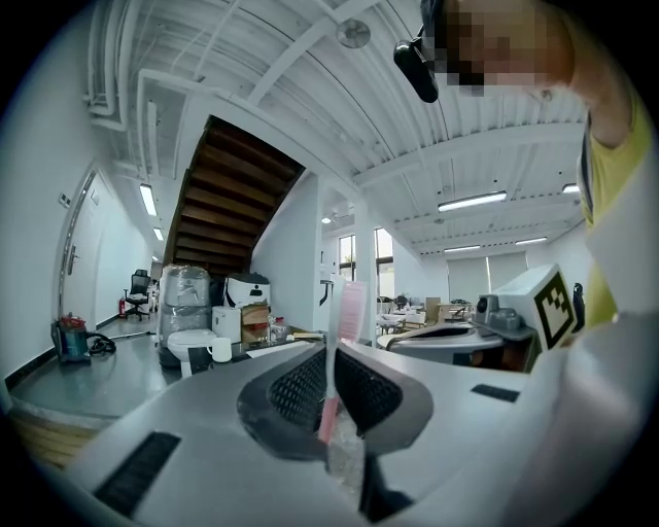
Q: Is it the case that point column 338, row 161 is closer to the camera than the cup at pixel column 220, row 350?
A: no
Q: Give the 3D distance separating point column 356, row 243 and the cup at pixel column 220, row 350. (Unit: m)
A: 2.15 meters
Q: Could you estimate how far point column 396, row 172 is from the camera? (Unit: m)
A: 1.78 meters
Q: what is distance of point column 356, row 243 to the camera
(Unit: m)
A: 2.36 meters
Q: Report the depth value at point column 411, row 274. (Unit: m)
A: 5.95 meters
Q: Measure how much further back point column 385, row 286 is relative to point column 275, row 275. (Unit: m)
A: 3.72 meters
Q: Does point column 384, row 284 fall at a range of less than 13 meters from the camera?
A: yes
